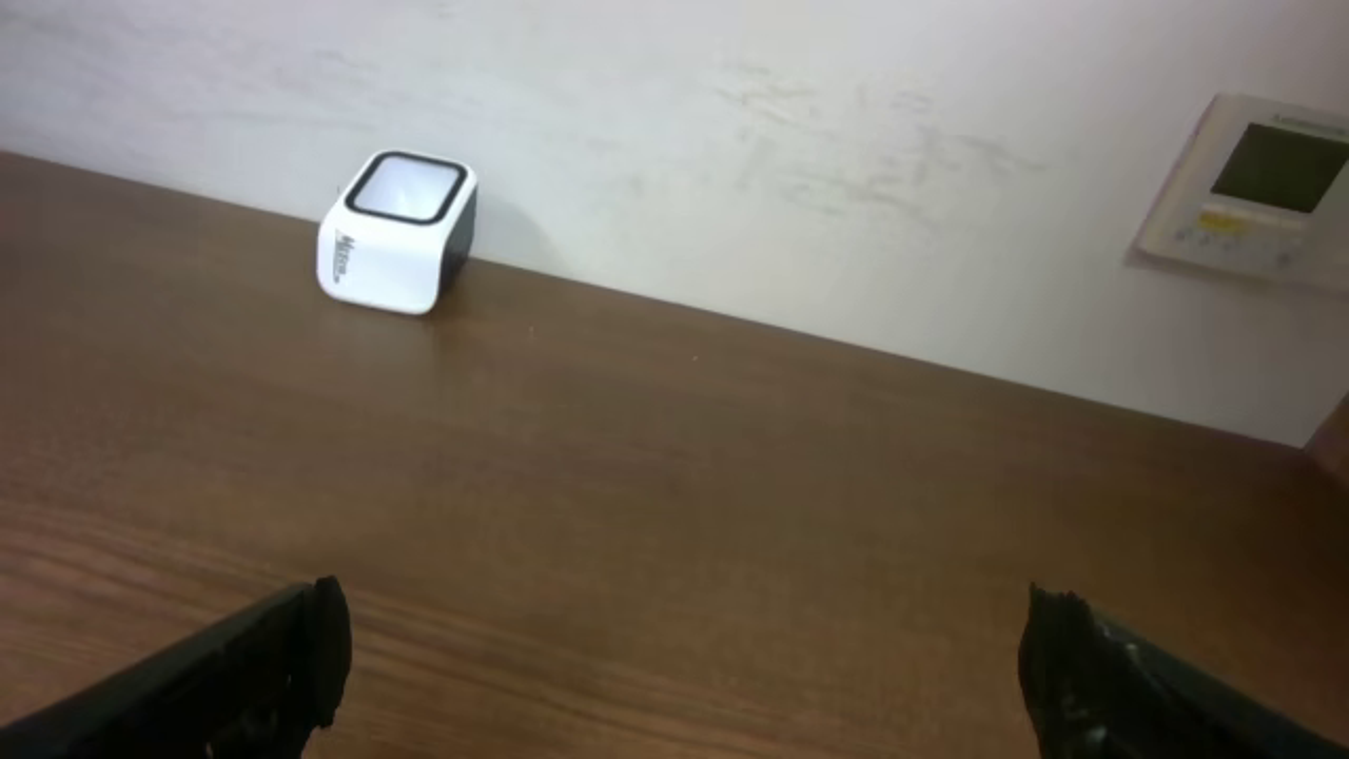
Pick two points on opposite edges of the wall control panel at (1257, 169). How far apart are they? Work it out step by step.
Actual span ≈ 13.3 cm
Opposite edges: (1241, 273), (1268, 103)
Span in the image = √((1268 - 1241)² + (273 - 103)²) = 172 px
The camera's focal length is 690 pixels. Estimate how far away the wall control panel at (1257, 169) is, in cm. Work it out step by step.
Distance = focal length · actual span / span in the image = 690 · 13.3 / 172 = 53.4 cm
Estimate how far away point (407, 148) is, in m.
0.60
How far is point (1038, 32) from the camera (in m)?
0.50
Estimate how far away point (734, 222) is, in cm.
59.4
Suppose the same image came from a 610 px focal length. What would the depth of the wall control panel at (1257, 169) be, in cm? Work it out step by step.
Distance = focal length · actual span / span in the image = 610 · 13.3 / 172 = 47.2 cm
